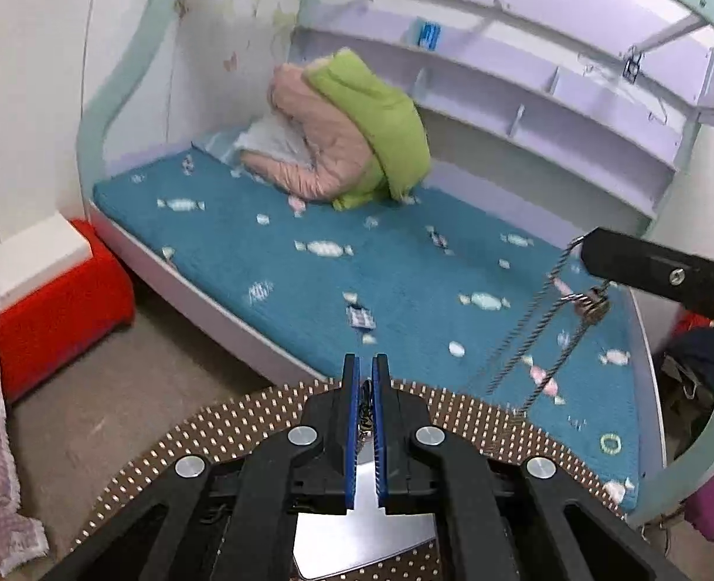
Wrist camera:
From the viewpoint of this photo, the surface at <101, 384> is 94cm away.
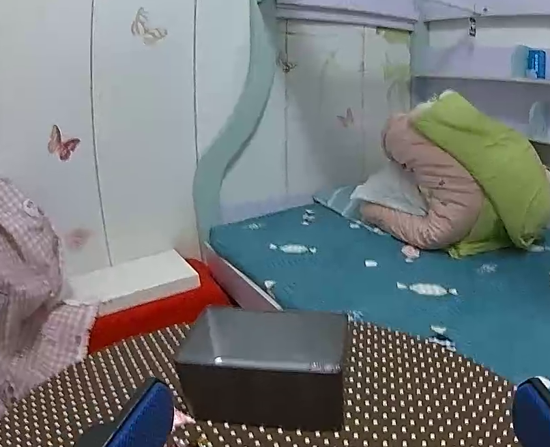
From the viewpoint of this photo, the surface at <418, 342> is 44cm away.
